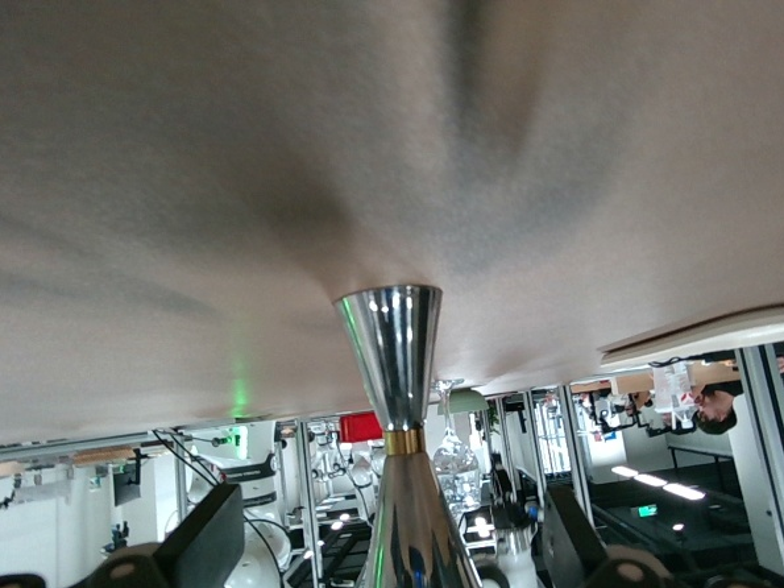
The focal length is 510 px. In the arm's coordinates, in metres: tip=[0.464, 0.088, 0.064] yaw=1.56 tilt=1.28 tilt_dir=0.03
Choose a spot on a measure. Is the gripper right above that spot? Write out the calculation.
Measure: at (392, 356)
Spot straight below the gripper: (393, 515)
Error right in the picture ≈ 0.007 m
Error up in the picture ≈ -0.002 m
Picture right, in the arm's axes = (cos(yaw), sin(yaw)) = (cos(1.56), sin(1.56)) = (0.011, 1.000)
Picture up, in the arm's axes = (-sin(yaw), cos(yaw)) = (-1.000, 0.011)
Move = error right × picture right + error up × picture up = 0.007 × (0.011, 1.000) + (-0.002) × (-1.000, 0.011) = (0.002, 0.007) m
New position = tip + move = (0.464, 0.088) + (0.002, 0.007) = (0.466, 0.095) m
Distance to move = √(0.002² + 0.007²) = 0.007 m
Lined up (within 0.02 m)? 0.007 < 0.02, so yes
